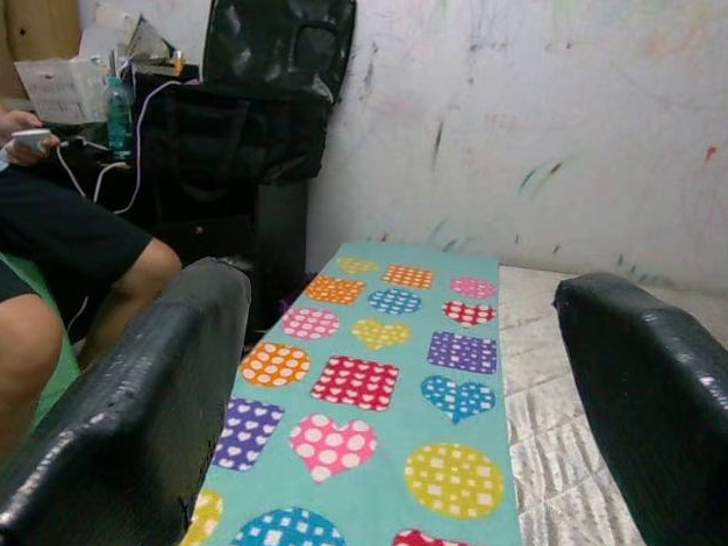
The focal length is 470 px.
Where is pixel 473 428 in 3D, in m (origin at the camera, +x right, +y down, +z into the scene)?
(0.162, 0.229, 0.698)

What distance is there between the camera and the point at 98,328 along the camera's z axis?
3.346ft

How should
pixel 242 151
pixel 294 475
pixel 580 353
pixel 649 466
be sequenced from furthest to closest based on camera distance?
pixel 242 151, pixel 294 475, pixel 580 353, pixel 649 466

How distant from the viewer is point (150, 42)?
1351 millimetres

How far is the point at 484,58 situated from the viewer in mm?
1239

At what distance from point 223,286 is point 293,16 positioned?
1403mm

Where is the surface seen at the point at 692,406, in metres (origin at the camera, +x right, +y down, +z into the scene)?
(0.044, 0.018, 0.063)

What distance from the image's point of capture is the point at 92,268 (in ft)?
3.041

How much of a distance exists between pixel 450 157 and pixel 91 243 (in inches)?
36.49

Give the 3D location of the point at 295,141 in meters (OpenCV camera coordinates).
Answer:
(-0.159, -0.309, 1.096)

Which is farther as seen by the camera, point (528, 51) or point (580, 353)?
point (528, 51)

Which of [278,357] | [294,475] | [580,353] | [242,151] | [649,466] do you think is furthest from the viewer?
[242,151]

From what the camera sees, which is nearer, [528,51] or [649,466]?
[649,466]

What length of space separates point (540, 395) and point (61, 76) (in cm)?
141.4

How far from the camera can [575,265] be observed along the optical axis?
4.425 feet

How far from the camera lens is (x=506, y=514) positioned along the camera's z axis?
1.832ft

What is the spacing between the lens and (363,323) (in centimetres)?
96.9

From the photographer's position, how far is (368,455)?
0.630m

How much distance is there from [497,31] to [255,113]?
66.9 centimetres

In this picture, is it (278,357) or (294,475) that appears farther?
(278,357)

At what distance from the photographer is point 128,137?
4.244 feet

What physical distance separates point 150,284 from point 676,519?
3.393ft

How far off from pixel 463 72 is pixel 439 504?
109.0cm
